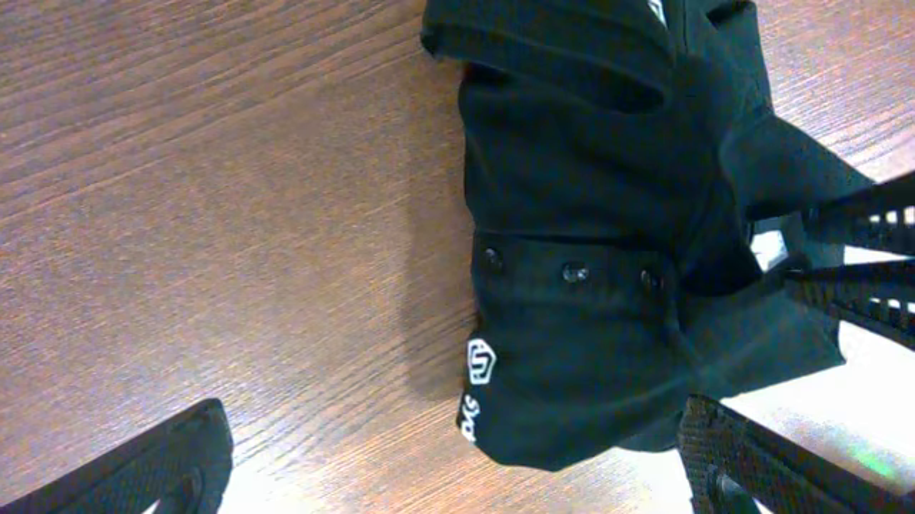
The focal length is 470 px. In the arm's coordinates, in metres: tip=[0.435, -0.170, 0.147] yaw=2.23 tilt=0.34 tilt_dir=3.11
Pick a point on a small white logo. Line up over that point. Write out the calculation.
Small white logo: at (479, 364)
Going straight down, the gripper lands at: (391, 265)
Error right in the image ≈ 0.038 m
Error up in the image ≈ -0.044 m
Image right, in the arm's axes = (cos(yaw), sin(yaw)) = (cos(2.23), sin(2.23)) = (-0.612, 0.790)
Image up, in the arm's axes = (-sin(yaw), cos(yaw)) = (-0.790, -0.612)
Move = error right · image right + error up · image up = 0.038 · (-0.612, 0.790) + (-0.044) · (-0.790, -0.612) = (0.012, 0.057) m
Goal = tip + move = (0.435, -0.170) + (0.012, 0.057) = (0.447, -0.113) m
Length of the move = √(0.012² + 0.057²) = 0.058 m
Already lined up (within 0.02 m)? 0.058 ≥ 0.02, so no
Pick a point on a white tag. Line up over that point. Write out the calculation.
White tag: at (769, 250)
Going straight down, the gripper lands at: (391, 265)
Error right in the image ≈ 0.212 m
Error up in the image ≈ 0.007 m
Image right, in the arm's axes = (cos(yaw), sin(yaw)) = (cos(2.23), sin(2.23)) = (-0.612, 0.790)
Image up, in the arm's axes = (-sin(yaw), cos(yaw)) = (-0.790, -0.612)
Move = error right · image right + error up · image up = 0.212 · (-0.612, 0.790) + 0.007 · (-0.790, -0.612) = (-0.135, 0.163) m
Goal = tip + move = (0.435, -0.170) + (-0.135, 0.163) = (0.300, -0.007) m
Length of the move = √((-0.135)² + 0.163²) = 0.212 m
Already lined up (within 0.02 m)? 0.212 ≥ 0.02, so no
